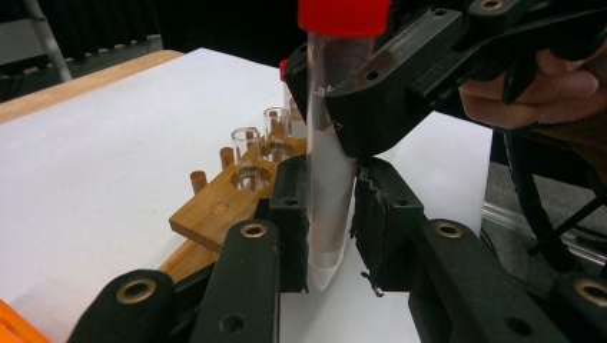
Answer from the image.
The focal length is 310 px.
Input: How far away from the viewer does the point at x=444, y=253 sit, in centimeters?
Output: 6.2 cm, roughly.
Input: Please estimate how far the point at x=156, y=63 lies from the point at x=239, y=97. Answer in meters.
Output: Approximately 0.224 m.
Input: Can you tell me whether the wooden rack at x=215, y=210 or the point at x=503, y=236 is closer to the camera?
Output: The wooden rack at x=215, y=210 is closer to the camera.
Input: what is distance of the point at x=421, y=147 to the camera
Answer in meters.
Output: The camera is 0.368 m from the point at x=421, y=147.
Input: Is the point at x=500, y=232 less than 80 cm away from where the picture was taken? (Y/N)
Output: N
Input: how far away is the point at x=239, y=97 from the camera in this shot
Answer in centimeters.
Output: Looks like 43.5 cm.
